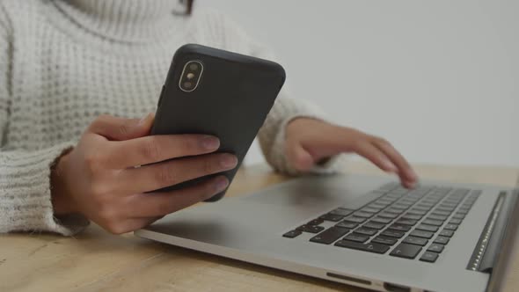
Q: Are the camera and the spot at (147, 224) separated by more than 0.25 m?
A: Yes.
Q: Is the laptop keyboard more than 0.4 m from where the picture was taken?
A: Yes.
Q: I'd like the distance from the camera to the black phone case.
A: ~0.536 m.
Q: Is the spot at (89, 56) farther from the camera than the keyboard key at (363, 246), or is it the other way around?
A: The spot at (89, 56).
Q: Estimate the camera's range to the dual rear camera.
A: ~0.509 m.
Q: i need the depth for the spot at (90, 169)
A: ~0.561 m.
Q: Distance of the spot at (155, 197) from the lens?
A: ~0.579 m.
